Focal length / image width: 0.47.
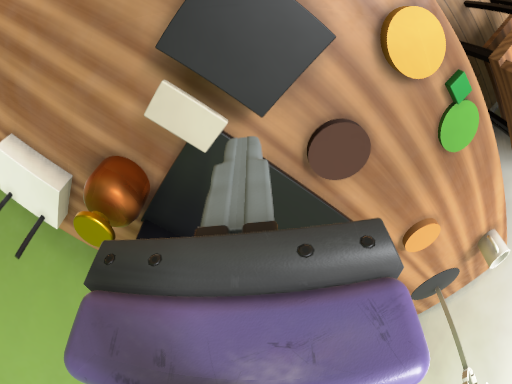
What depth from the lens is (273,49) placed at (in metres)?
0.20

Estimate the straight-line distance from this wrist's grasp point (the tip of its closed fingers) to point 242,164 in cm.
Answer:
3.5

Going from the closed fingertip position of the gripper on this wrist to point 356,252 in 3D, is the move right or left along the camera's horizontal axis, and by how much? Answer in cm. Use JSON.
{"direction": "right", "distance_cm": 3.3}

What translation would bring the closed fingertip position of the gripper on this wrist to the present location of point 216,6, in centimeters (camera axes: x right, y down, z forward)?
(-3.1, -15.1, 2.4)

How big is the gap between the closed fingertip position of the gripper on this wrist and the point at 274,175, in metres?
0.20

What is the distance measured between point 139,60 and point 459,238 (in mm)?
827

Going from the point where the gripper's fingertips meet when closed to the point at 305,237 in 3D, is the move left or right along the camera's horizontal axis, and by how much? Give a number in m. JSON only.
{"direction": "right", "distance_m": 0.020}

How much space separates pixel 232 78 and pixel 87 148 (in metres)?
0.28

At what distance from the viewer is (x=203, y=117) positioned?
0.746 ft

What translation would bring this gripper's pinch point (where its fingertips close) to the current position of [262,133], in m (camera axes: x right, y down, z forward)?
(0.015, -0.057, 0.170)

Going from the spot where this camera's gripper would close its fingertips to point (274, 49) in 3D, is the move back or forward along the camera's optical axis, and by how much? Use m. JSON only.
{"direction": "forward", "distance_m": 0.053}

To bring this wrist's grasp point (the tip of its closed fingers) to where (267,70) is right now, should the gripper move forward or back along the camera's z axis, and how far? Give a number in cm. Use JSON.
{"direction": "forward", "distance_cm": 6.7}

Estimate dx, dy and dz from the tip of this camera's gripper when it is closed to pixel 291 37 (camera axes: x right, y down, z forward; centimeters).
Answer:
(4.1, -12.6, 4.5)

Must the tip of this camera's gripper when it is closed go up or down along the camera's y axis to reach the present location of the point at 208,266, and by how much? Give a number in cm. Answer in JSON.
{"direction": "down", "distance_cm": 4.3}

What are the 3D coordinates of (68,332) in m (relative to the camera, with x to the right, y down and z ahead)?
(-0.476, 0.357, 0.402)

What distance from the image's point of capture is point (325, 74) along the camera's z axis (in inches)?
10.56

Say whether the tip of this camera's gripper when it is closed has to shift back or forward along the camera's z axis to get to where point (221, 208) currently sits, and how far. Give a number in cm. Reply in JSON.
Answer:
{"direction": "back", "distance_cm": 5.9}

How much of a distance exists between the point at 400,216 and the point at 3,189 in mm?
853

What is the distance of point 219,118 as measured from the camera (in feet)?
0.75

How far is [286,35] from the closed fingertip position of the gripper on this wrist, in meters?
0.14
